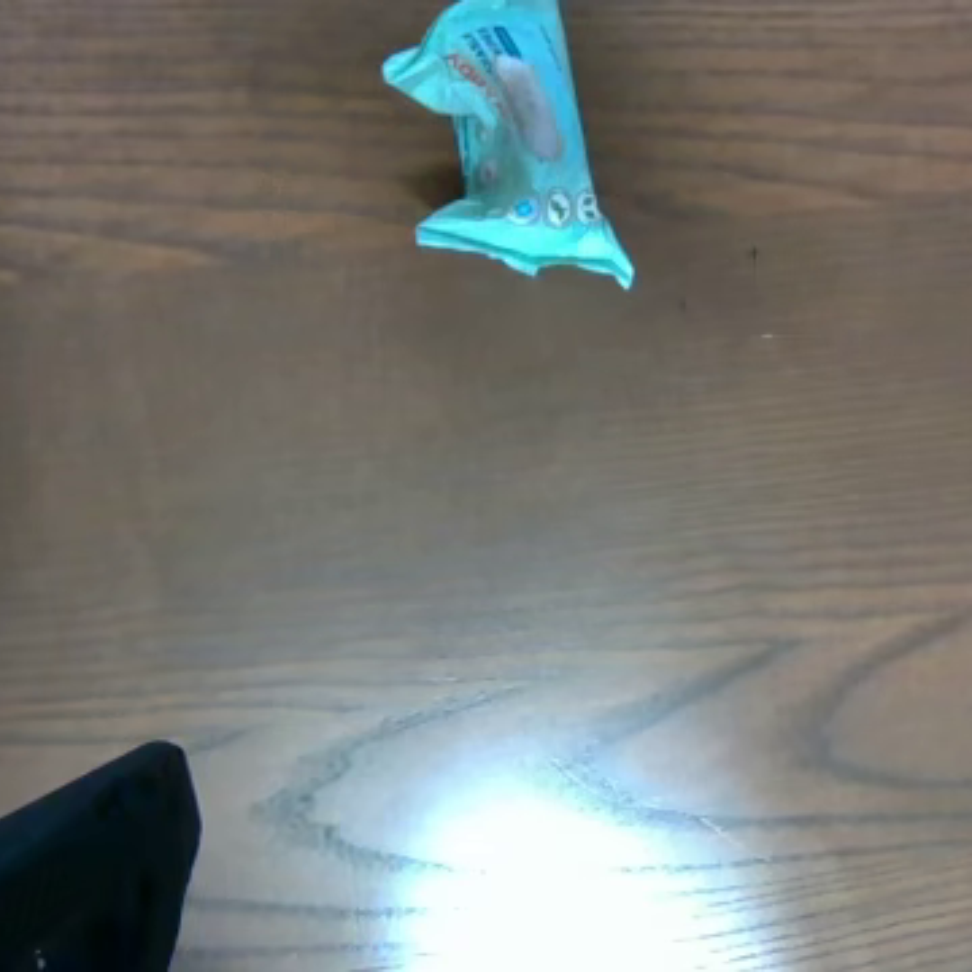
[INFO] gap fingertips the teal packet: 292mm
